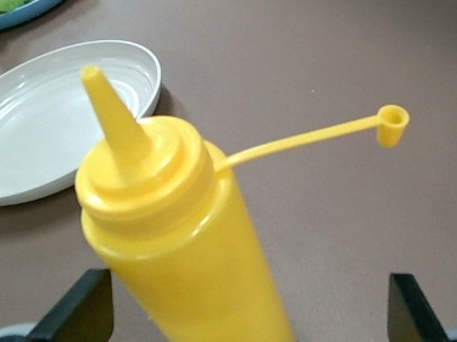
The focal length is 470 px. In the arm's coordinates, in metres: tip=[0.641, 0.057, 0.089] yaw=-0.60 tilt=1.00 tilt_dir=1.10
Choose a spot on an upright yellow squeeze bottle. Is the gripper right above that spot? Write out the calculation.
Upright yellow squeeze bottle: pixel (191, 269)
Going straight down, the gripper lands at: (254, 283)
Error right in the picture ≈ -0.010 m
Error up in the picture ≈ -0.013 m (measured parallel to the ground, though from here the point appears above the landing spot)
Picture right, in the arm's axes = (cos(yaw), sin(yaw)) = (cos(-0.60), sin(-0.60)) = (0.825, -0.565)
Picture up, in the arm's axes = (-sin(yaw), cos(yaw)) = (0.565, 0.825)
Move = error right · picture right + error up · picture up = -0.010 · (0.825, -0.565) + (-0.013) · (0.565, 0.825) = (-0.016, -0.005) m
New position = tip + move = (0.641, 0.057) + (-0.016, -0.005) = (0.625, 0.052) m
Distance to move = √((-0.016)² + (-0.005)²) = 0.017 m
Lined up (within 0.02 m)? 0.017 < 0.02, so yes
